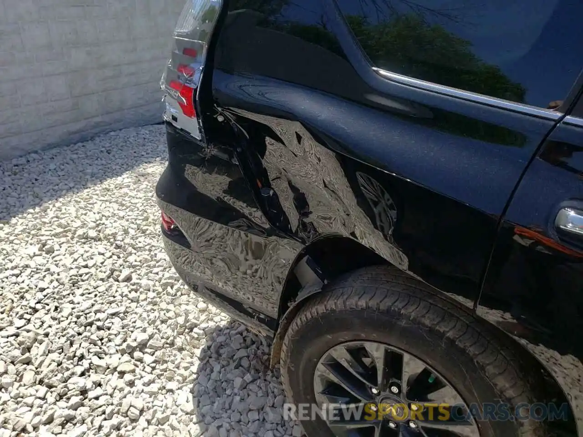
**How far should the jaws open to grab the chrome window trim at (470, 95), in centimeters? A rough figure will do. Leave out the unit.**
2

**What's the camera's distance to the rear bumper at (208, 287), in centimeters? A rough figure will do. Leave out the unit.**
264

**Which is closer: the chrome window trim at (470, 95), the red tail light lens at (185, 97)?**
chrome window trim

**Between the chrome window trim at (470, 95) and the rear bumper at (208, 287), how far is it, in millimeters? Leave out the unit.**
1240

